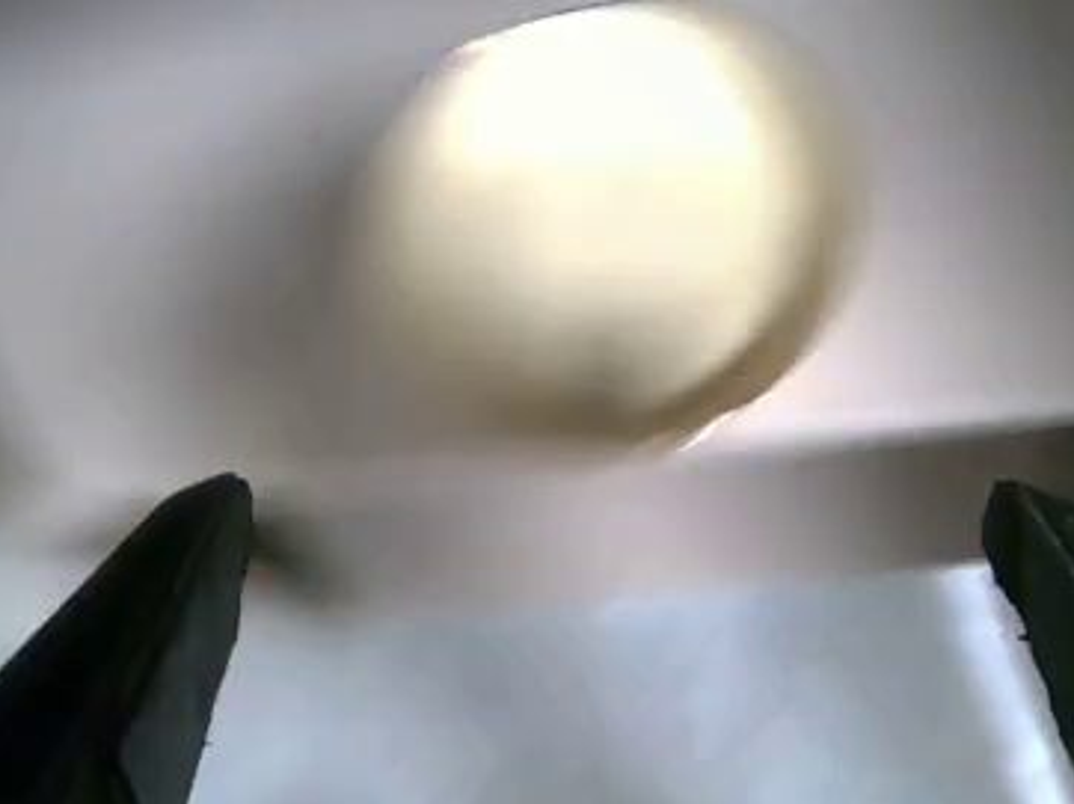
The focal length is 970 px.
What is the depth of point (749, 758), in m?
0.678
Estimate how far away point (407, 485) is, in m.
0.293
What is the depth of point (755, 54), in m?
0.293
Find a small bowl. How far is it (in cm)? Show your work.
Position in the image: (603, 221)
Edge pixels: (354, 228), (838, 228)
Size in the image = 838 − 354 = 484 px
Physical size ≈ 14.8 cm
Distance = focal length × physical size ÷ size in the image = 970 × 14.8 ÷ 484 = 29.7 cm
